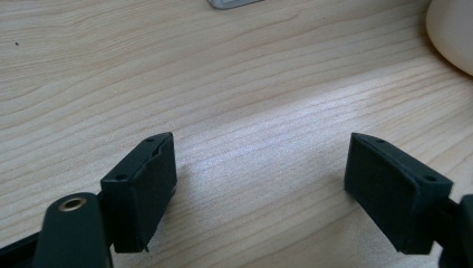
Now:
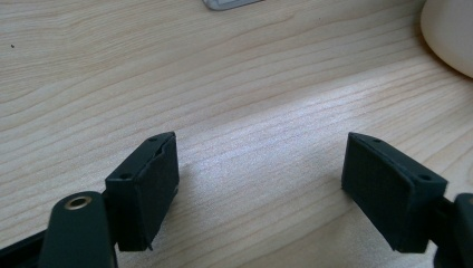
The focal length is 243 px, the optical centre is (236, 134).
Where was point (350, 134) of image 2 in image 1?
[353, 134]
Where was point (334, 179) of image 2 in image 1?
[338, 179]
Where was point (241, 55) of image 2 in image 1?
[245, 54]
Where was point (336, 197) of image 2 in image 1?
[340, 197]
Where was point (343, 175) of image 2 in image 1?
[345, 176]
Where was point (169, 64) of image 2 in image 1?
[172, 62]
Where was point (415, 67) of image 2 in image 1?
[420, 67]
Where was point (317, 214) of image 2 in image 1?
[321, 214]
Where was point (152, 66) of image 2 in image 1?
[156, 64]
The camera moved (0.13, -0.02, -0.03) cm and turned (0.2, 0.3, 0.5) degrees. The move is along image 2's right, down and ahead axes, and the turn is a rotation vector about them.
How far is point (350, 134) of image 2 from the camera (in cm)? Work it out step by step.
Same point in image 1: (353, 134)
Lens distortion: small
With the camera's turn undone = (353, 134) rotated by (-0.2, -0.3, -0.5) degrees = (351, 134)
Shift in x = 351 - 350 = 1 px, too small to triangulate
Depth by eye: about 8.6 cm
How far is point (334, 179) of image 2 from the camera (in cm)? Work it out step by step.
Same point in image 1: (338, 179)
Lens distortion: small
With the camera's turn undone = (338, 179) rotated by (-0.2, -0.3, -0.5) degrees = (337, 179)
Shift in x = 337 - 334 = 3 px, too small to triangulate
Depth by eye: about 10.6 cm
